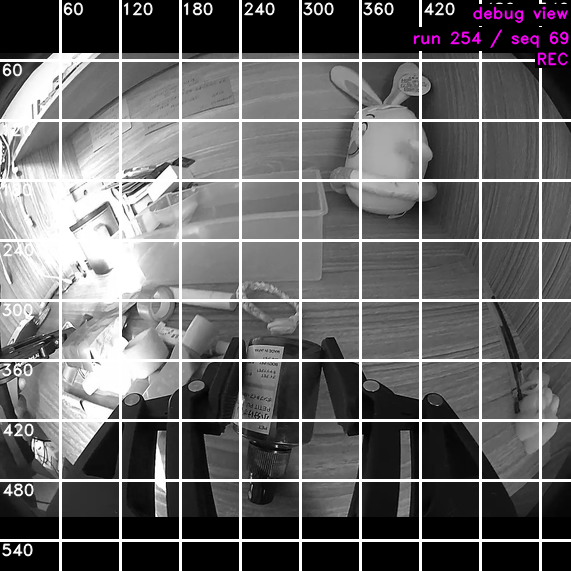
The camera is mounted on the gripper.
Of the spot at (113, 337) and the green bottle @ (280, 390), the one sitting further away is the spot at (113, 337).
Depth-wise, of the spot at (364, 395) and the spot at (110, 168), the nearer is the spot at (364, 395).
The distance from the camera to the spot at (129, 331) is 7.8 inches.
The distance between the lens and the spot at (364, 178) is 9.1 inches.
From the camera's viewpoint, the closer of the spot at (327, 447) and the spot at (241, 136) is the spot at (327, 447).
